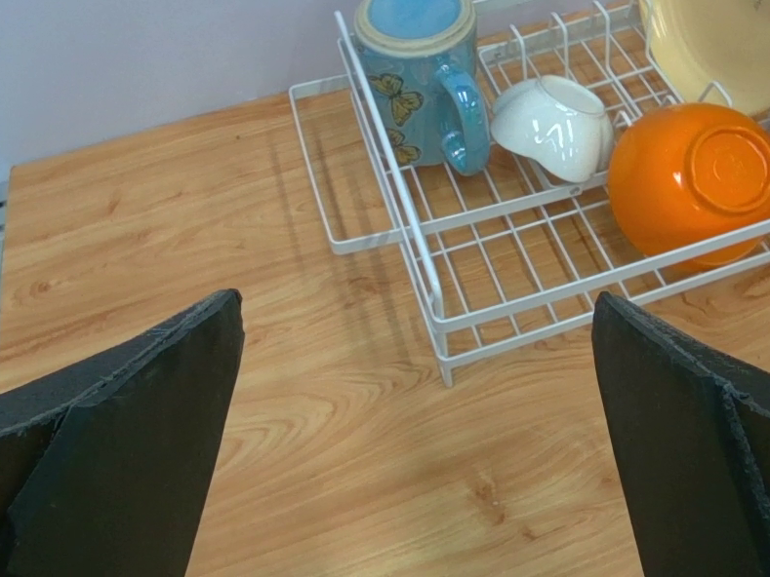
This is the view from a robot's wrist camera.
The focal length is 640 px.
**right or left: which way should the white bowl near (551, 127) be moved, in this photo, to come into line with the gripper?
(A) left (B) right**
A

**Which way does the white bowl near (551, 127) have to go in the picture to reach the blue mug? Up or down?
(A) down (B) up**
B

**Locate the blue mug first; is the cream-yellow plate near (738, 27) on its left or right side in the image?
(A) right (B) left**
A

